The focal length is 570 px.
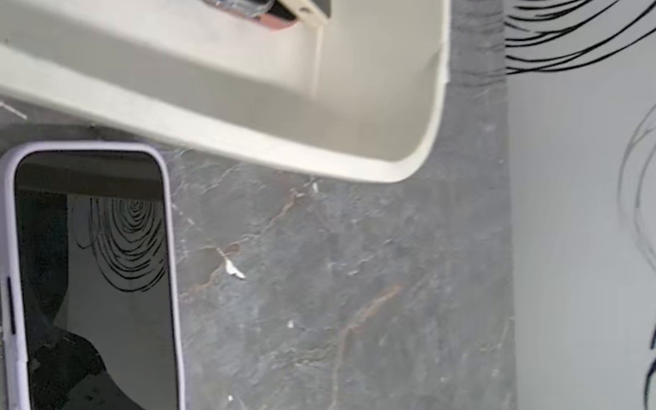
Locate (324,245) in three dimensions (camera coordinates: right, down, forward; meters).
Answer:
(-0.006, 0.023, 0.355)

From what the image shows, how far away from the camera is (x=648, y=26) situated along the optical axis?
0.641 meters

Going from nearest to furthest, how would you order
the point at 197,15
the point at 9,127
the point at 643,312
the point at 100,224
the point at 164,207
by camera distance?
1. the point at 9,127
2. the point at 100,224
3. the point at 164,207
4. the point at 197,15
5. the point at 643,312

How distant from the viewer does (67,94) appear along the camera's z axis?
0.122 metres

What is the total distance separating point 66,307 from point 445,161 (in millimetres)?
368

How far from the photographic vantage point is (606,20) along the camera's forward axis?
0.660m

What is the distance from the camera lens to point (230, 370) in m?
0.282

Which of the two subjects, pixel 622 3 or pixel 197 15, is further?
pixel 622 3

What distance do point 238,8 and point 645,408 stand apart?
1.825 feet

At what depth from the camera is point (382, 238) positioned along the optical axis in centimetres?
41.5

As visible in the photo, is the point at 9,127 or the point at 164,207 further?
the point at 164,207

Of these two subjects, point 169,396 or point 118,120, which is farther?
point 169,396

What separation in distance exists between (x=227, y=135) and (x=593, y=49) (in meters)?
0.586

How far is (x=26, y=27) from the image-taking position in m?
0.192

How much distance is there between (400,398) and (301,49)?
239mm

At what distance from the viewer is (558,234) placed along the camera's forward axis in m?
0.672

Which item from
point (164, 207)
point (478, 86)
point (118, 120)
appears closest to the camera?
point (118, 120)

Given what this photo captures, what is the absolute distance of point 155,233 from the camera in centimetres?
24.0

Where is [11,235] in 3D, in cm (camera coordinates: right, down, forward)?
(-10.9, 1.0, 17.8)

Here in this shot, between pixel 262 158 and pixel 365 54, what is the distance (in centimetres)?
15.5

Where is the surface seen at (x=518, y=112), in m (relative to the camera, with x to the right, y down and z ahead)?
(0.195, -0.094, 0.696)

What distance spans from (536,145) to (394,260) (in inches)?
12.72

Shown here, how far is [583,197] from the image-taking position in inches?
26.05
